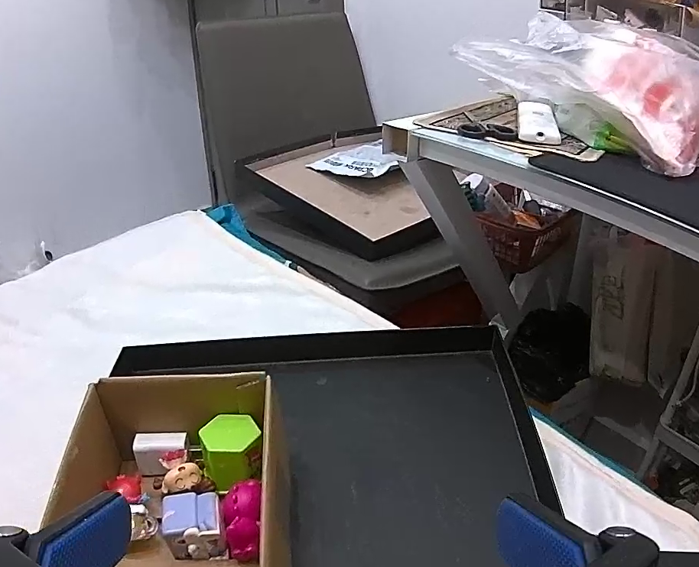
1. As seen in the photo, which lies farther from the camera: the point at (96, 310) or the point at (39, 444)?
The point at (96, 310) is further away.
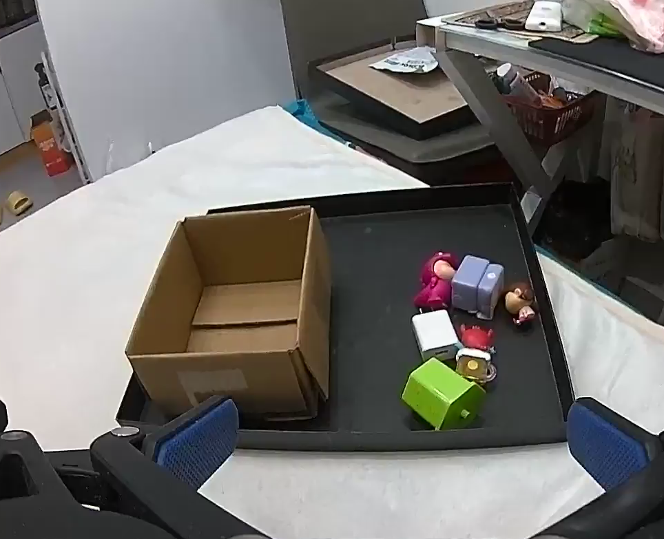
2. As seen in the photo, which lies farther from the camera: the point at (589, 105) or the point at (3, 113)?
The point at (3, 113) is further away.
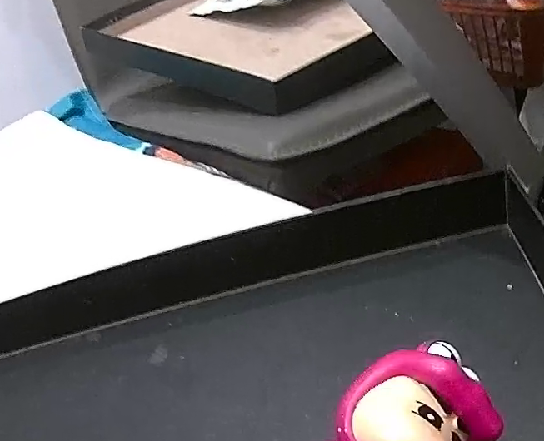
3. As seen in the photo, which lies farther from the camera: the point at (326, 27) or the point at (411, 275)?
The point at (326, 27) is further away.
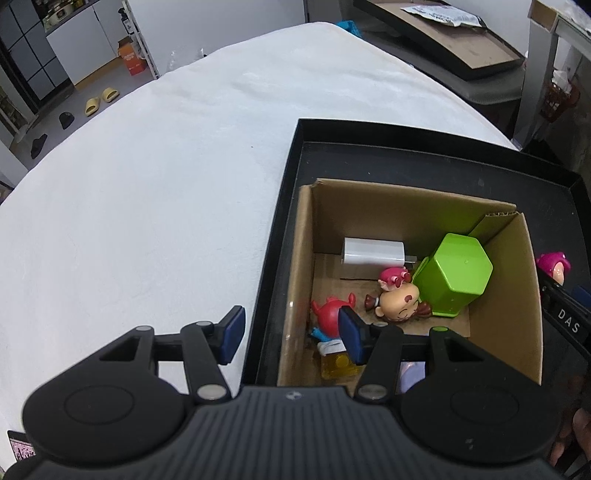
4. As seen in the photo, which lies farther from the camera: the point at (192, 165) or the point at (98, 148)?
The point at (98, 148) is further away.
